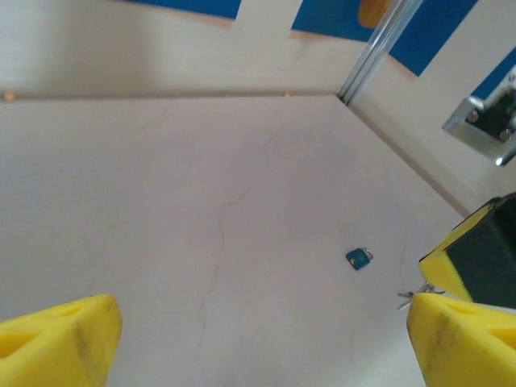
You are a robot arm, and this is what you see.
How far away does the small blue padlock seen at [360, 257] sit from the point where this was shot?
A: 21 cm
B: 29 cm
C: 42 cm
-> C
